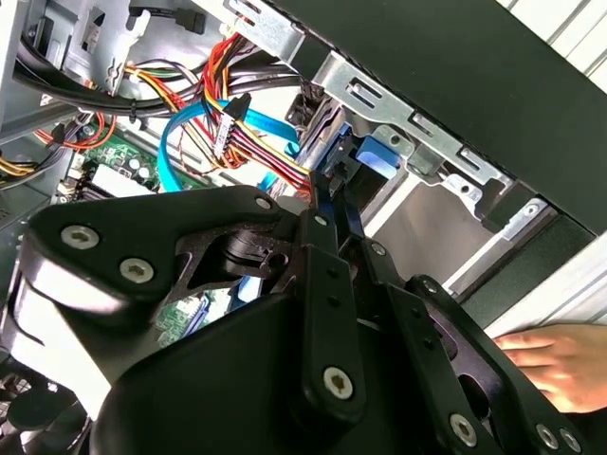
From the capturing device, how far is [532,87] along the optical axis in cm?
11.7

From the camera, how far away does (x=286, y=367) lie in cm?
7.2

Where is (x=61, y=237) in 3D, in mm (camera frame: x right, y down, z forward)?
(-44, 2, 68)

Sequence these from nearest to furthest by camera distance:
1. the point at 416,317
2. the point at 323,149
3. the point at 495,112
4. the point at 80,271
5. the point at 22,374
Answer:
1. the point at 80,271
2. the point at 416,317
3. the point at 495,112
4. the point at 323,149
5. the point at 22,374

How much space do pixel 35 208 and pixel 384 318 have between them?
33.6 cm

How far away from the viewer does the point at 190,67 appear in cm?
28.0

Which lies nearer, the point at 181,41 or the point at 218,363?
the point at 218,363

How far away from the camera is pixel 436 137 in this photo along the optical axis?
0.131 m

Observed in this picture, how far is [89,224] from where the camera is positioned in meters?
0.074

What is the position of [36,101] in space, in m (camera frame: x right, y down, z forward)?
(-0.162, -0.075, 0.226)

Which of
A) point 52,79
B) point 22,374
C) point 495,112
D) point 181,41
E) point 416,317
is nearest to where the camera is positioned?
point 416,317

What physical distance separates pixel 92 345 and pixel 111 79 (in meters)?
0.218

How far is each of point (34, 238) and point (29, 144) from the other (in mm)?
313

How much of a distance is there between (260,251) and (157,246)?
0.128 ft

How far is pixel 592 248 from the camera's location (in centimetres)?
33.7

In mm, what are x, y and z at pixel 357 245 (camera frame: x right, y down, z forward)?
(18, 7, 126)

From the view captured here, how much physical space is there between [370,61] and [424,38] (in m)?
0.017

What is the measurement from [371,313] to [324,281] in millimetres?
23

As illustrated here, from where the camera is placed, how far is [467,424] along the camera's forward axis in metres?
0.069

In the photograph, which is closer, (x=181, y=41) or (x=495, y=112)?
(x=495, y=112)

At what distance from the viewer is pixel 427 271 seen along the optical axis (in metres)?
0.220

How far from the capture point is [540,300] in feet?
1.209

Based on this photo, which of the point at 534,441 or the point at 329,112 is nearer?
the point at 534,441
